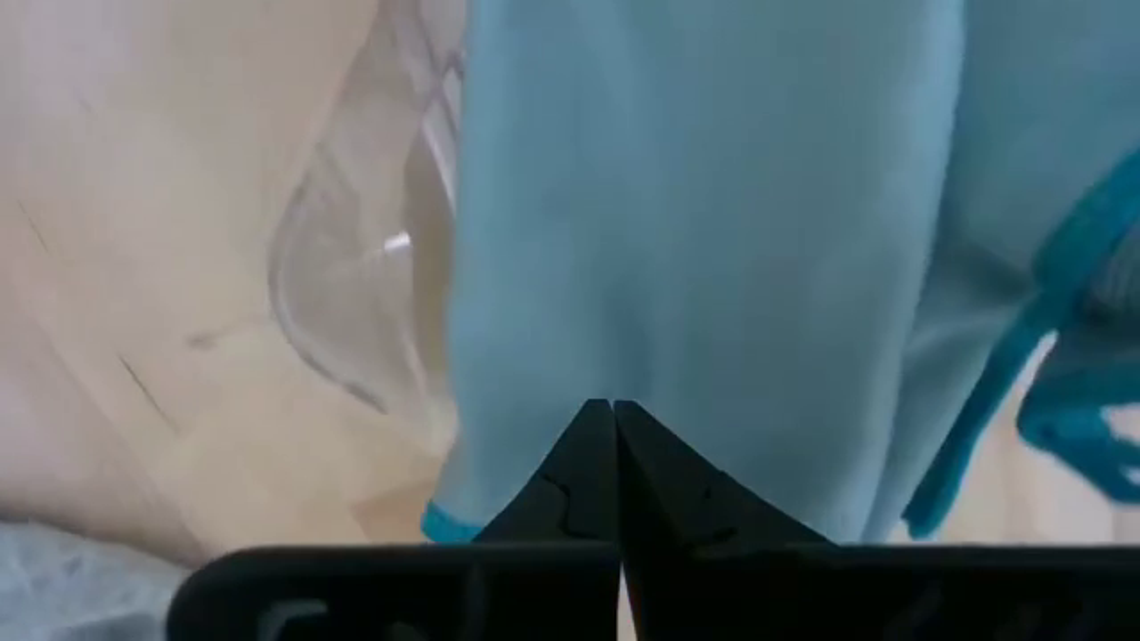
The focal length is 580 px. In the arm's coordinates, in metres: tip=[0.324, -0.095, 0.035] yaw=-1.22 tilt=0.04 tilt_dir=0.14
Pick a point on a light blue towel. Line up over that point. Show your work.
Light blue towel: pixel (715, 212)
Going straight down, the gripper lands at: (608, 366)
Offset right in the image ~ 0.023 m
Offset up in the image ~ 0.035 m
Image right, in the arm's axes = (cos(yaw), sin(yaw)) = (cos(-1.22), sin(-1.22)) = (0.344, -0.939)
Image up, in the arm's axes = (-sin(yaw), cos(yaw)) = (0.939, 0.344)
Move = offset right * image right + offset up * image up = 0.023 * (0.344, -0.939) + 0.035 * (0.939, 0.344) = (0.041, -0.010) m
Target = tip + move = (0.324, -0.095) + (0.041, -0.010) = (0.365, -0.105) m
Length of the move = sqrt(0.041**2 + (-0.010)**2) = 0.042 m
Lined up already (within 0.02 m)? 0.042 >= 0.02, so no
